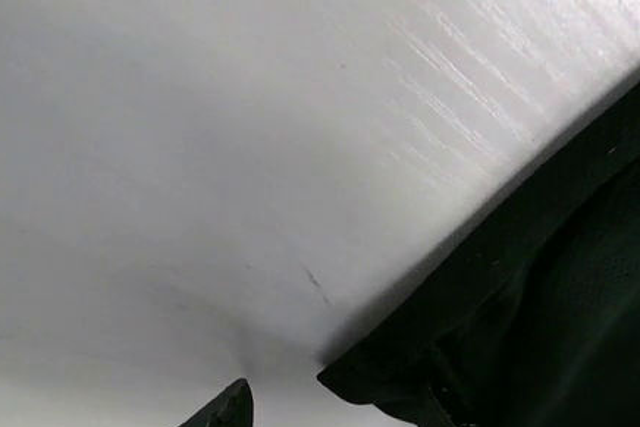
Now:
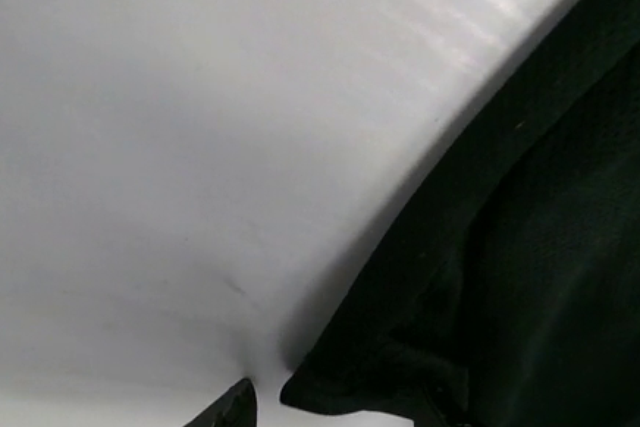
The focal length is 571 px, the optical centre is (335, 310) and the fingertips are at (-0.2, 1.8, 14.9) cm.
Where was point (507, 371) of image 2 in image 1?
[541, 391]
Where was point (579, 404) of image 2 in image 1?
out of view
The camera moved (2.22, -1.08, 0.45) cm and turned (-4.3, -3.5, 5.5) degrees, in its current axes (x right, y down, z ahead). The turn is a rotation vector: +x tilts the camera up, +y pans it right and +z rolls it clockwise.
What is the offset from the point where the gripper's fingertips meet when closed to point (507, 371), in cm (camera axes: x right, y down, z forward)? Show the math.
Same point in image 1: (541, 391)
Lens distortion: small
With the camera's turn undone = (541, 391) rotated by (4.3, 3.5, -5.5) degrees = (585, 327)
Disparity in x = 585 − 507 = 78 px
Pixels from centre = 585 − 335 = 250 px
Depth = (focal length × move right − pixels from centre × move ahead) / disparity = (571 × 2.22 − 250 × 0.45) / 78 = (1267.62 − 112.5) / 78 = 1155.12 / 78 = 14.8 cm
Right of the camera = (x − centre x) × depth / focal length = (507 − 335) × 14.8 / 571 = 4.5 cm
Down from the camera = (y − centre y) × depth / focal length = (371 − 310) × 14.8 / 571 = 1.6 cm
Offset = (right, down, depth) − fingertips = (4.5, 1.6, 14.8) − (-0.2, 1.8, 14.9) = (4.7, -0.2, -0.1) cm
Between the fingers? maybe
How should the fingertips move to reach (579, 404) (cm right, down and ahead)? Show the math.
Same point in image 1: out of view, so can't triangulate
Estimated depth ≈ 16.9 cm
Right of the camera = (x − centre x) × depth / focal length = (579 − 335) × 16.9 / 571 = 7.2 cm
Down from the camera = (y − centre y) × depth / focal length = (404 − 310) × 16.9 / 571 = 2.8 cm
Offset = (right, down, depth) − fingertips = (7.2, 2.8, 16.9) − (-0.2, 1.8, 14.9) = (7.4, 1.0, 2.0) cm
Between the fingers? no
